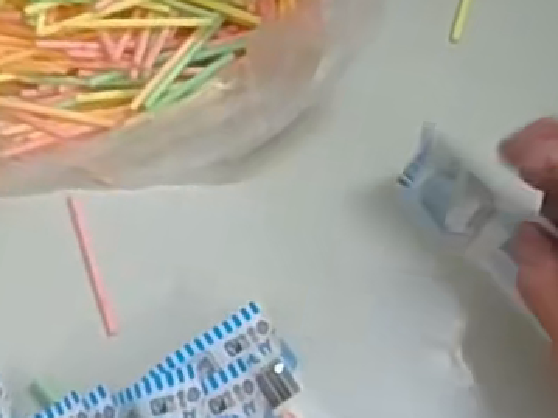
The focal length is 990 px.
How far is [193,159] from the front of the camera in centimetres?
41.8

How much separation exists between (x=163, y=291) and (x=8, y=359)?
0.069 metres

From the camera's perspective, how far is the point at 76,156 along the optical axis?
16.75 inches

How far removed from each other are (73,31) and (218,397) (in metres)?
0.168

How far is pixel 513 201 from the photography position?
38.7cm

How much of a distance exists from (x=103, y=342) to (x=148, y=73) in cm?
11.5

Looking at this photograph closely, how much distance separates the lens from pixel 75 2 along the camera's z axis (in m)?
0.427

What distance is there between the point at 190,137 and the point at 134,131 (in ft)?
0.081

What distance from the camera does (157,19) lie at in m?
0.428

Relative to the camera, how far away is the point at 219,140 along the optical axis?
41.3cm

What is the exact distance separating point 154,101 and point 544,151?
170 millimetres

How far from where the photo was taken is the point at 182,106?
0.422m

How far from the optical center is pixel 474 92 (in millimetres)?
446

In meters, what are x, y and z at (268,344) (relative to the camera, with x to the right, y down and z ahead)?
(-0.004, 0.053, 0.392)

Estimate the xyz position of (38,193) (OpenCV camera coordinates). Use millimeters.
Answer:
(-105, -7, 431)

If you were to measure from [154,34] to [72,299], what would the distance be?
11.8 centimetres

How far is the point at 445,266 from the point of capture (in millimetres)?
440

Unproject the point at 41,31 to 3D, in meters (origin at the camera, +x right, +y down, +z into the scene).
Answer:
(-0.102, -0.076, 0.422)
